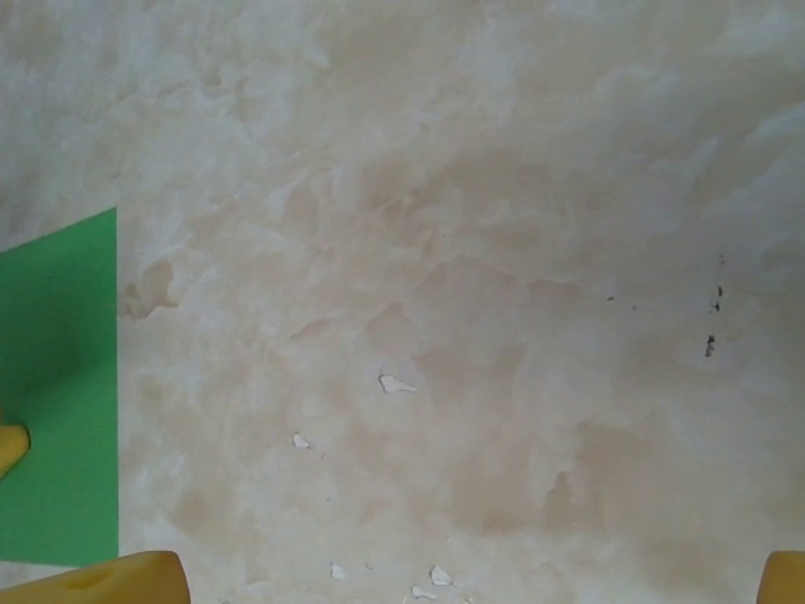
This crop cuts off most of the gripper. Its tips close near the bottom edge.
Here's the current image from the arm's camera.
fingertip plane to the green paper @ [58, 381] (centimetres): 23
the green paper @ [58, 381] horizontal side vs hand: left
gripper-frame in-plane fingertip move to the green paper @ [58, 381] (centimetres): left 24, down 8
